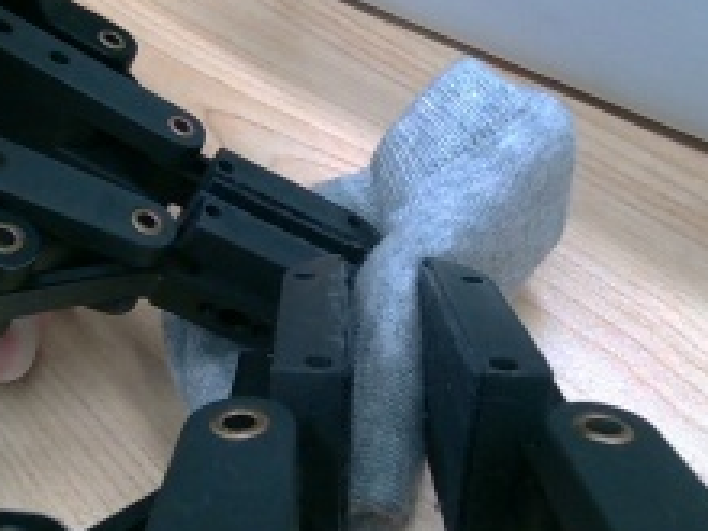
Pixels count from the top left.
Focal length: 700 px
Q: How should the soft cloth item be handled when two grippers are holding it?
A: Keep a gentle but firm grip and avoid pulling the two grippers apart, so the fabric doesn't stretch or tear.
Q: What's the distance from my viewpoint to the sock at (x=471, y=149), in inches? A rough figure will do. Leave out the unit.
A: 4
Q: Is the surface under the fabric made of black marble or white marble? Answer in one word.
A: Neither.
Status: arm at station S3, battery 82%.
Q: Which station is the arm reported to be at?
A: Station S3.
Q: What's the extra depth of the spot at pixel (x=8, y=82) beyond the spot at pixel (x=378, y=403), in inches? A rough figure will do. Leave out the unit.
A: 1
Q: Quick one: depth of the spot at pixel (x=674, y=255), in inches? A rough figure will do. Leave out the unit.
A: 6
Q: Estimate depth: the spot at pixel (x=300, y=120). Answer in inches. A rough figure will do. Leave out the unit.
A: 8
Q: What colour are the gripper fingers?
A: The gripper fingers are black.
